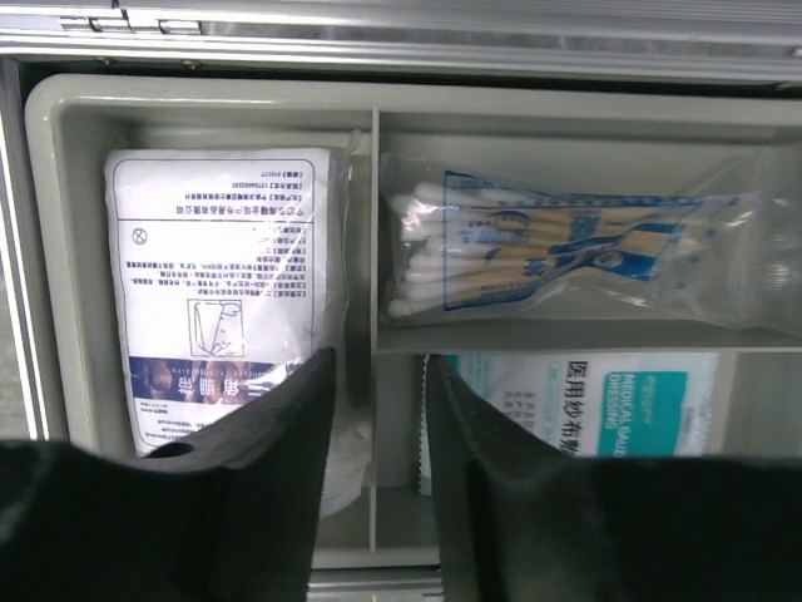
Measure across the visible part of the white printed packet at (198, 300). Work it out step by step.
Real span ≈ 6.4 cm
Opposite edges: (117, 302), (344, 299)
Span in the image = sqrt((344 - 117)^2 + (302 - 299)^2) = 227 px
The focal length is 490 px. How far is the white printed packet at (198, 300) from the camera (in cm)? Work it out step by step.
Depth = focal length * real span / span in the image = 490 * 6.4 / 227 = 13.8 cm
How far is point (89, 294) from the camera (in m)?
0.13
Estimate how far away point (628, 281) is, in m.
0.16
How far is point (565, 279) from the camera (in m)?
0.16
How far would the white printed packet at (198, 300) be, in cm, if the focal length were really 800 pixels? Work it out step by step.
Depth = focal length * real span / span in the image = 800 * 6.4 / 227 = 22.6 cm
